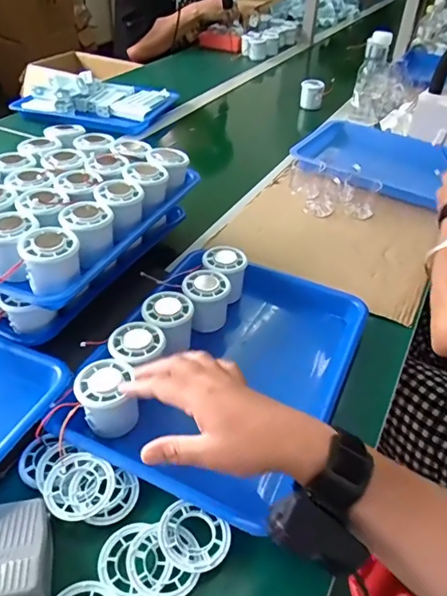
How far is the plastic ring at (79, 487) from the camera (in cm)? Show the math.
Opposite edges: (43, 486), (115, 486)
Actual size ≈ 6.1 cm
Size in the image = 115 - 43 = 72 px
Focal length ≈ 470 px
Depth = focal length * actual size / size in the image = 470 * 6.1 / 72 = 39.8 cm
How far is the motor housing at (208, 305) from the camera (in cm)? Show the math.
Opposite edges: (205, 269), (205, 333)
Actual size ≈ 7.7 cm
Size in the image = 333 - 269 = 64 px
Depth = focal length * actual size / size in the image = 470 * 7.7 / 64 = 56.5 cm
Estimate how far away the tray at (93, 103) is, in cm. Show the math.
Opposite edges: (10, 108), (178, 95)
Actual size ≈ 39.4 cm
Size in the image = sqrt((178 - 10)^2 + (108 - 95)^2) = 169 px
Depth = focal length * actual size / size in the image = 470 * 39.4 / 169 = 109.6 cm
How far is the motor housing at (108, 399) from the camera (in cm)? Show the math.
Opposite edges: (108, 358), (108, 439)
Actual size ≈ 7.7 cm
Size in the image = 439 - 358 = 81 px
Depth = focal length * actual size / size in the image = 470 * 7.7 / 81 = 44.7 cm
